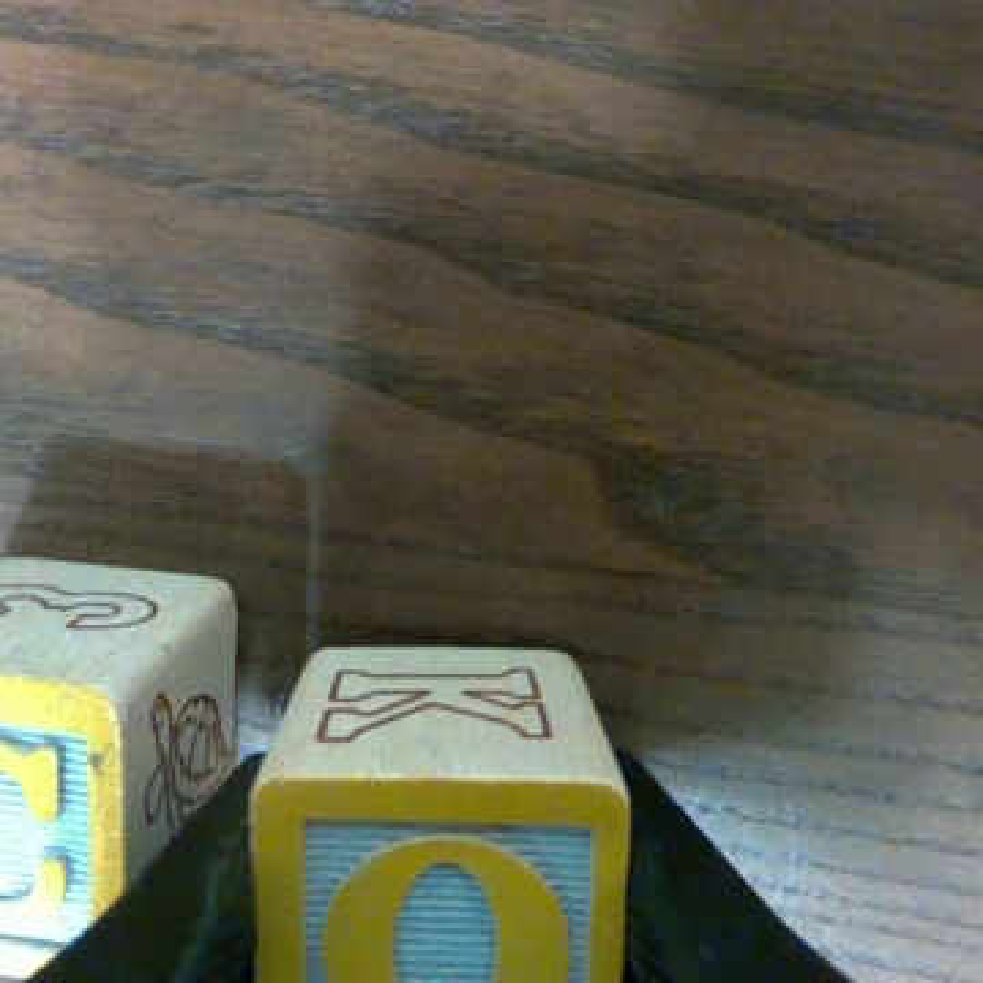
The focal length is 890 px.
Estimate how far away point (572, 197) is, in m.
0.089
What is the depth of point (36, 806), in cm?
7.6
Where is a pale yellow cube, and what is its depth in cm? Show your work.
Pixel: (443, 817)
Edge pixels: (252, 815), (629, 815)
Size in pixels = 629 - 252 = 377 px
Actual size ~ 2.9 cm
Distance = focal length * actual size / size in pixels = 890 * 2.9 / 377 = 6.8 cm
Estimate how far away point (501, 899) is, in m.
0.069
